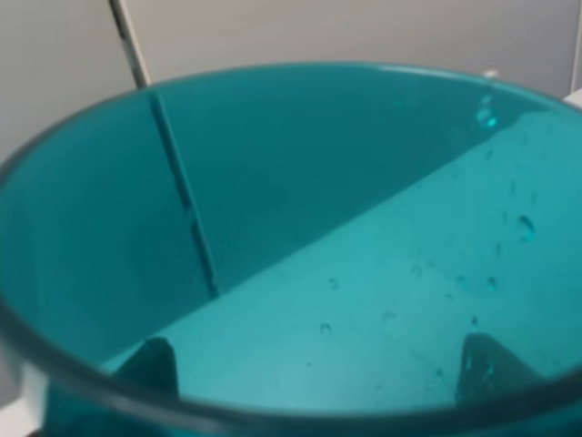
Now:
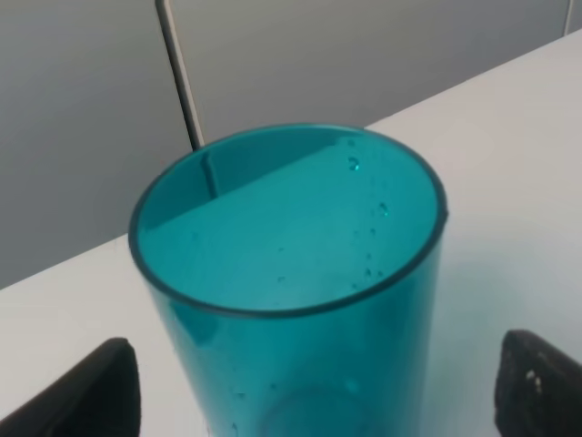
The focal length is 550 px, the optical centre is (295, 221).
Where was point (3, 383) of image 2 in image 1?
out of view
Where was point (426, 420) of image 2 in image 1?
out of view
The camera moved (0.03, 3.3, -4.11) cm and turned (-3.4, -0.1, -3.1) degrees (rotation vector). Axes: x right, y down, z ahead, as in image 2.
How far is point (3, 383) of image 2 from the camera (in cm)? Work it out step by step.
In image 1: out of view, so can't triangulate
Depth: about 20.7 cm
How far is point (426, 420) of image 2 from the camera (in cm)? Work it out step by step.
In image 1: out of view, so can't triangulate
Depth: about 18.1 cm
